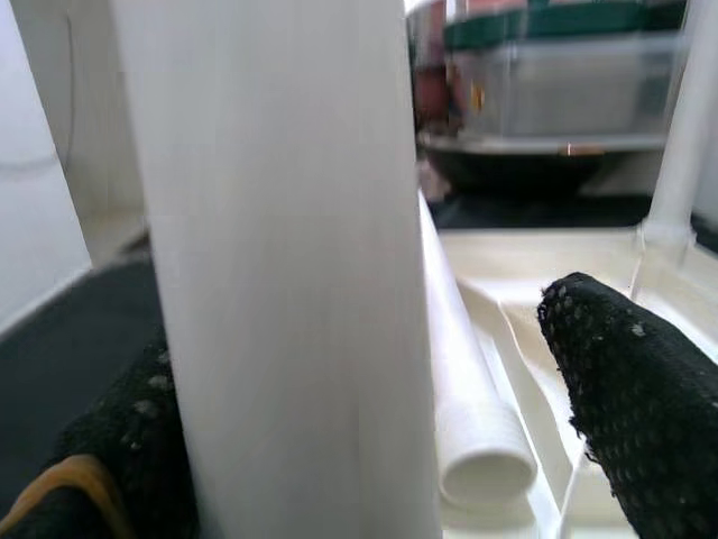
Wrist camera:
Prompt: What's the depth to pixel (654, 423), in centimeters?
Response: Pixel (654, 423) appears at a camera distance of 6.5 cm.

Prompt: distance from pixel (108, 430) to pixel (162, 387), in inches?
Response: Measured point to point, pixel (108, 430) and pixel (162, 387) are 0.3 in apart.

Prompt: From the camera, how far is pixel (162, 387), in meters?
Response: The depth of pixel (162, 387) is 0.064 m.

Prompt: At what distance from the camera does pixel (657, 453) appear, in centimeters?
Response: The distance from the camera to pixel (657, 453) is 6.4 cm.

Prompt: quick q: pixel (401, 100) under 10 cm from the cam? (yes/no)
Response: yes

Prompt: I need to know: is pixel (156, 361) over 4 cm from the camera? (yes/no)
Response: yes

